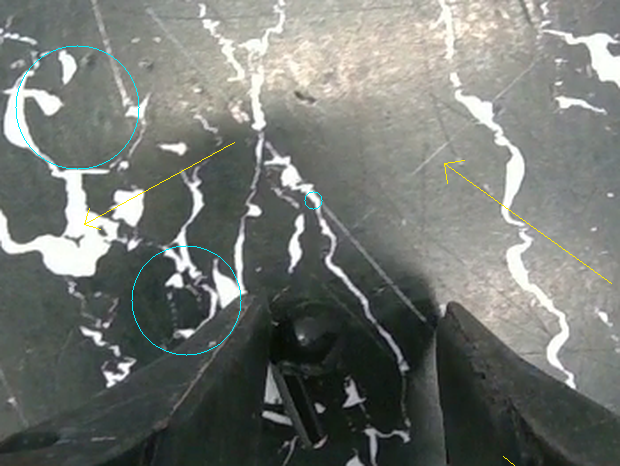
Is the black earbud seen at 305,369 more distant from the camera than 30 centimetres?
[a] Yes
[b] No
b
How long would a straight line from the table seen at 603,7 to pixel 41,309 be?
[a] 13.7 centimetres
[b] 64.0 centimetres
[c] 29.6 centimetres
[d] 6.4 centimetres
a
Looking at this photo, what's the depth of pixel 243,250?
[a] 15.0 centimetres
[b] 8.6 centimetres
a
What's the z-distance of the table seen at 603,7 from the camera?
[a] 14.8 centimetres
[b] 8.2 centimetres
a
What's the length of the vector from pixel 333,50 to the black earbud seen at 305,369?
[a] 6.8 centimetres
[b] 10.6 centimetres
a
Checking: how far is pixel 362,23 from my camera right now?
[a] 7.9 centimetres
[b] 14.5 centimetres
b
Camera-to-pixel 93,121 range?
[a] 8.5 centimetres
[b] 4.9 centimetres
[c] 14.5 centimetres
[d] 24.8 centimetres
c
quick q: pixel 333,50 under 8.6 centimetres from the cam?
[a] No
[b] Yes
a
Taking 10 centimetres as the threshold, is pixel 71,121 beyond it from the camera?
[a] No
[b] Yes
b
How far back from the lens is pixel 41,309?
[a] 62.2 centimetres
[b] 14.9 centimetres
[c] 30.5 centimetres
b
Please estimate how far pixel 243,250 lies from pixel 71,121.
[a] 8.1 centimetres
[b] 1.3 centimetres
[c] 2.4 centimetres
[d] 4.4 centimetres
d
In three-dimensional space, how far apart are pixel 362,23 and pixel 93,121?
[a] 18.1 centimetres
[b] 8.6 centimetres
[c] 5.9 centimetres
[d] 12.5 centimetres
c
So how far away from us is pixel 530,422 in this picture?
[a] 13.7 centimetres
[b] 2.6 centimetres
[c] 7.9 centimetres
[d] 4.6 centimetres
c
